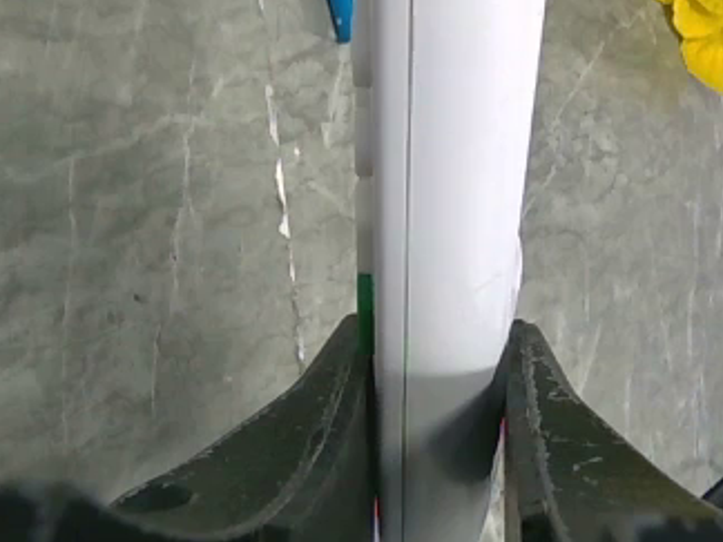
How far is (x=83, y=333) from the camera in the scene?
209 mm

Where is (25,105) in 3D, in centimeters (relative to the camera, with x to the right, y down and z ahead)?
(-7.4, -3.7, 20.4)

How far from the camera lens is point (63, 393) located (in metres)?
0.204

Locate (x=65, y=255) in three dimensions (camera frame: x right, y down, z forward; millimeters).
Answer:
(-66, -4, 208)

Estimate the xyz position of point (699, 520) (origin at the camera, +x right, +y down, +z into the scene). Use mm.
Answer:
(13, 9, 31)

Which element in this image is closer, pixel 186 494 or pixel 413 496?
pixel 186 494

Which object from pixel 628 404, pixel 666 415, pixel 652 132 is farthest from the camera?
pixel 652 132

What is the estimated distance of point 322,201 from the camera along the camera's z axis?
0.274 metres

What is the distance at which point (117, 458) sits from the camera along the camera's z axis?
0.212 meters

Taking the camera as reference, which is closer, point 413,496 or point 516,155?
point 516,155

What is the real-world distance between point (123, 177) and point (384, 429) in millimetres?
130

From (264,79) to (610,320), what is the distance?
0.240 metres

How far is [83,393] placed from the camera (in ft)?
0.681

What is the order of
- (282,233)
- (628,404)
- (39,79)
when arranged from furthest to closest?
1. (628,404)
2. (282,233)
3. (39,79)

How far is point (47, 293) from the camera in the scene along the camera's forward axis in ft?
0.669

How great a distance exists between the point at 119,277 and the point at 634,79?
36.2 cm

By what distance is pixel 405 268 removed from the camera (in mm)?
101

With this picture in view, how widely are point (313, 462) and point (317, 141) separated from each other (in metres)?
0.198

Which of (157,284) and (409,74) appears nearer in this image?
(409,74)

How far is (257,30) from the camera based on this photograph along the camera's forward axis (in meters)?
0.260

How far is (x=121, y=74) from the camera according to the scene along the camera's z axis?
8.78 inches

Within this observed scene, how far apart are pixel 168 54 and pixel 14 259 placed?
0.227 ft

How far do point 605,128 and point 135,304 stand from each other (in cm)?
30.3
